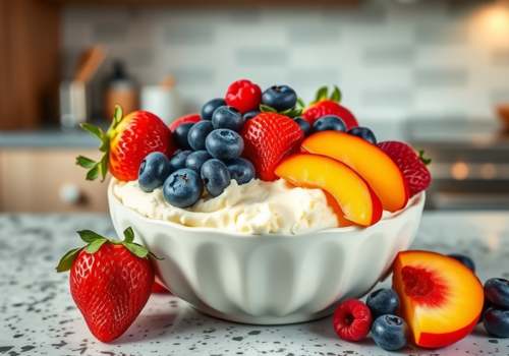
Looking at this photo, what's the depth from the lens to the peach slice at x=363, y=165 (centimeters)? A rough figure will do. The peach slice at x=363, y=165 is at a depth of 51 cm.
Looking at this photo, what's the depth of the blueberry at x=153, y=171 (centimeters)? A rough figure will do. The blueberry at x=153, y=171 is at a depth of 50 cm.
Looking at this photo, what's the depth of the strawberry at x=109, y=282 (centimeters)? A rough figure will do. The strawberry at x=109, y=282 is at a depth of 49 cm.
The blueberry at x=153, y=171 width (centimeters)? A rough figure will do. The true width of the blueberry at x=153, y=171 is 2 cm.
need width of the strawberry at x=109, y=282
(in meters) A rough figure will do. The true width of the strawberry at x=109, y=282 is 0.04 m.
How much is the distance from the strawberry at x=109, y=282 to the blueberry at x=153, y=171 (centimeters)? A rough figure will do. A string stretched from the strawberry at x=109, y=282 to the blueberry at x=153, y=171 would measure 5 cm.
